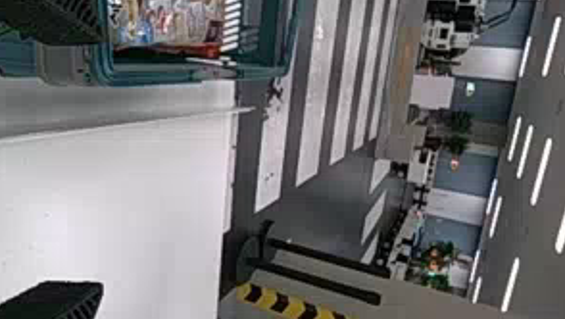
Is the spot at pixel (x=268, y=122) more remote from the camera than the spot at pixel (x=533, y=264)? (yes/no) no
Tell me how far into the scene the spot at pixel (x=554, y=264) sits, measured from the camera. around 5.86m
Compared to the spot at pixel (x=39, y=110), how much farther from the lens is the spot at pixel (x=346, y=310)? around 2.30m
the camera and the spot at pixel (x=287, y=166) more than 6m apart? (yes/no) no
i need the depth for the spot at pixel (x=479, y=120) around 14.25m
